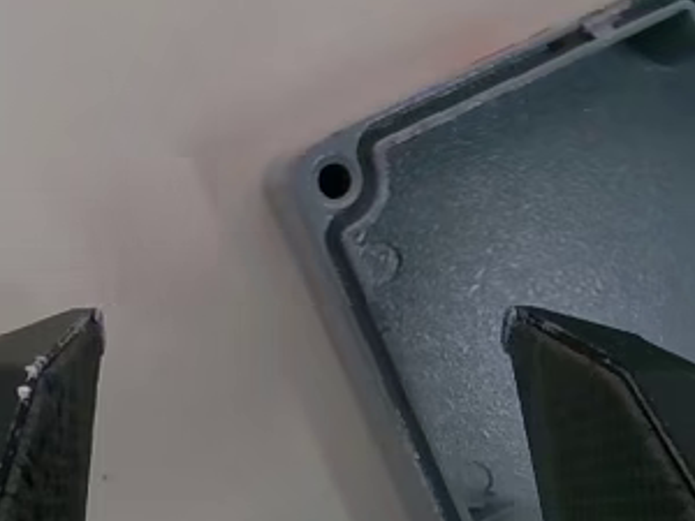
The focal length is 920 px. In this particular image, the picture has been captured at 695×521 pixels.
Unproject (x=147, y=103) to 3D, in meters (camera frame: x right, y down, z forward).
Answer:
(-0.027, -0.021, 0.121)

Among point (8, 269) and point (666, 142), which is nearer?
point (8, 269)

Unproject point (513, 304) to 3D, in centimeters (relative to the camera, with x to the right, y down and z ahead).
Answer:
(2.4, 0.6, 13.7)

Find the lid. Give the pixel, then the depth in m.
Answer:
(622, 283), 0.144 m

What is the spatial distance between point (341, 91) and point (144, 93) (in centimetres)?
2.8

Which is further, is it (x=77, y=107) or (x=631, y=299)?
(x=631, y=299)

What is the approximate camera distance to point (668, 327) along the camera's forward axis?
148 millimetres

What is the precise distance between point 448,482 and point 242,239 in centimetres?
4.3

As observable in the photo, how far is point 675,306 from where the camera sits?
0.148 metres

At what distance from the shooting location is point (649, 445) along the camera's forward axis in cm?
7.2

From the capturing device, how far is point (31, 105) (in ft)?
0.380

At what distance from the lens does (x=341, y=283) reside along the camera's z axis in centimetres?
11.9

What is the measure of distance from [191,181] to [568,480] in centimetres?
6.3

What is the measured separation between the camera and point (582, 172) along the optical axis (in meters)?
0.139

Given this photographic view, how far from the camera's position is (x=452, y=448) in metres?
0.135

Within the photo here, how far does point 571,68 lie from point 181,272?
0.207 feet

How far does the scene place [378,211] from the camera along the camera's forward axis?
11.7 cm
